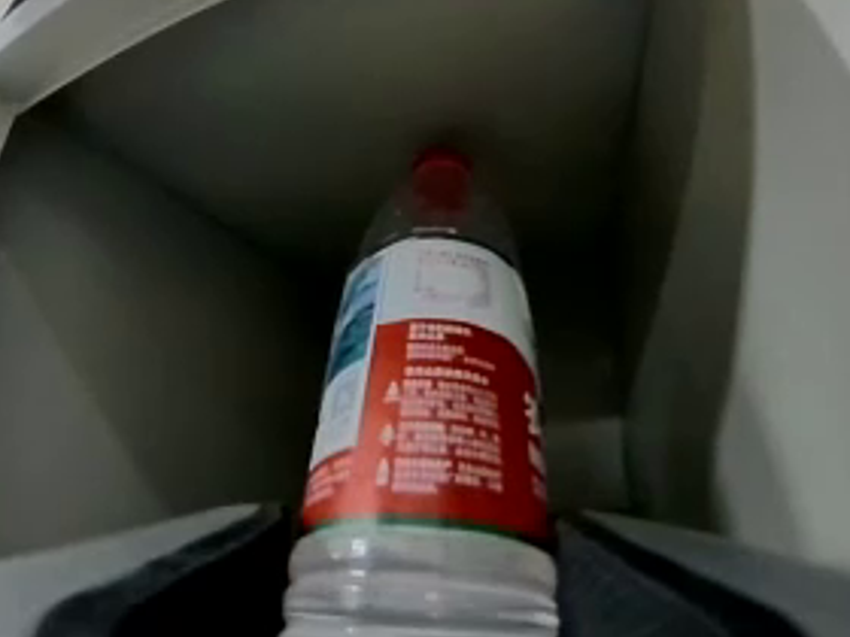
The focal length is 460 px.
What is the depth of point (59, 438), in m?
0.184
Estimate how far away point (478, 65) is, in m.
0.196
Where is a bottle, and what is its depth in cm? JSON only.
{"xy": [423, 571], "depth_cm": 8.0}
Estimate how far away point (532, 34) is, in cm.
17.9
